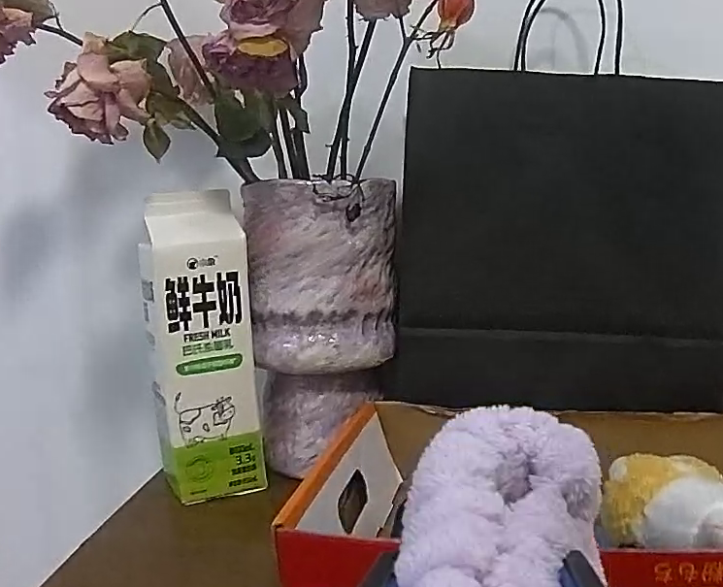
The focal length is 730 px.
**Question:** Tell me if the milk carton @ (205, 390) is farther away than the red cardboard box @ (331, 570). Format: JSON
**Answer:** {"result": true}

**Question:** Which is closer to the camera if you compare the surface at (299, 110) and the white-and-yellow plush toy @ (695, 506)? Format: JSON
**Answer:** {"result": "white-and-yellow plush toy @ (695, 506)"}

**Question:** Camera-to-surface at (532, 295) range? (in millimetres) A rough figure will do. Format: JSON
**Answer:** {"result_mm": 530}

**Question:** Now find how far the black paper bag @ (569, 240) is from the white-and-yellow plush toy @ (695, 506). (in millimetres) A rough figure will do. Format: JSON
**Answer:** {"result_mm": 235}

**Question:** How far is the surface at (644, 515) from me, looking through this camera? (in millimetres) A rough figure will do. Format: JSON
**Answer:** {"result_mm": 369}

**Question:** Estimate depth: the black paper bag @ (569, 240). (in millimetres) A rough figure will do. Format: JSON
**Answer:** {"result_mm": 521}

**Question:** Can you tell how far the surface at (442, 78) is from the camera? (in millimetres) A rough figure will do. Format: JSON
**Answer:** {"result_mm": 531}

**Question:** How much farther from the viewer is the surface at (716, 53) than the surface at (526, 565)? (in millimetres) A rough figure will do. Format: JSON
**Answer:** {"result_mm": 458}

